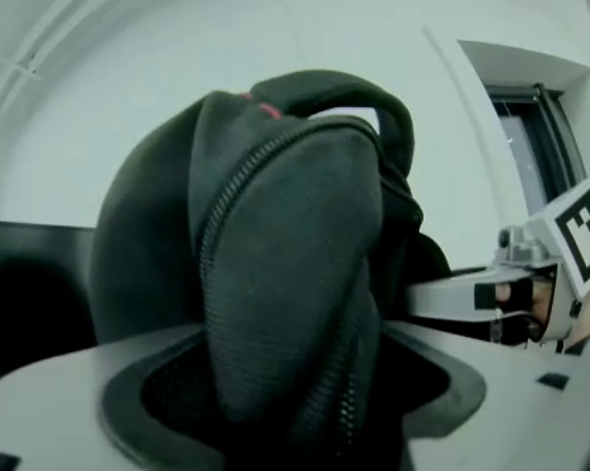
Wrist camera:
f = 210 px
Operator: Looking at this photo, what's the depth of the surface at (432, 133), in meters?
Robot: Approximately 0.551 meters.
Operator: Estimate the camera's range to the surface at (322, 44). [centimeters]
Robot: About 61.5 centimeters from the camera.
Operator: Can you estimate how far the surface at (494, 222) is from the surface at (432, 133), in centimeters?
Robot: That's roughly 33.9 centimeters.
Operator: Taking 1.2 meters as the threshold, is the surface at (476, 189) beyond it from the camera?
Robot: No.
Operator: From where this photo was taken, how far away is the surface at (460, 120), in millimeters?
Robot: Estimated at 531 millimeters.
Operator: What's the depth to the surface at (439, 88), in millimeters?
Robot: I'd say 542 millimeters.
